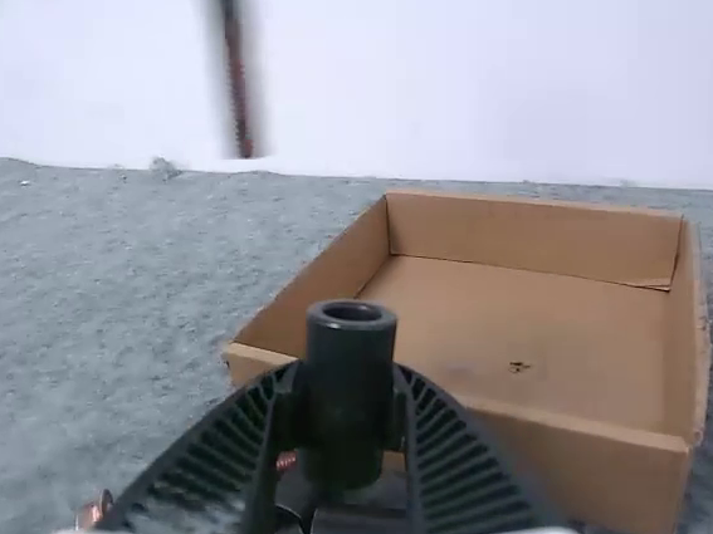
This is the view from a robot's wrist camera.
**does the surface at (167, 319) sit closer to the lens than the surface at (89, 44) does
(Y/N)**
Y

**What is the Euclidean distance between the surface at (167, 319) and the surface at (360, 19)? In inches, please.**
9.7 inches

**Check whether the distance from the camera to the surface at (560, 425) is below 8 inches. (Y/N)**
Y

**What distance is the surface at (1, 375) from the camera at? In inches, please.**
11.2 inches

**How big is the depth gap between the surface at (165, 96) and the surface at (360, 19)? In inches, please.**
3.9 inches

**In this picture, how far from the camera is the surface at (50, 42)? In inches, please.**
20.3 inches

